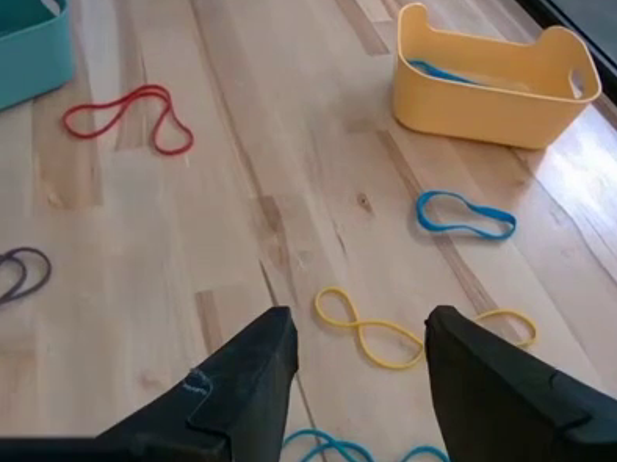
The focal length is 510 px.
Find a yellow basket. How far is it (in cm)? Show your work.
Position in the image: (515, 113)
Edges: (396, 63), (595, 97)
Size in the image = sqrt((595 - 396)^2 + (97 - 63)^2) = 202 px
Actual size: about 15.6 cm
Distance = focal length * actual size / size in the image = 510 * 15.6 / 202 = 39.4 cm
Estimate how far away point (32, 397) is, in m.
0.259
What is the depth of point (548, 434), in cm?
6.2
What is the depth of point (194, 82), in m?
0.418
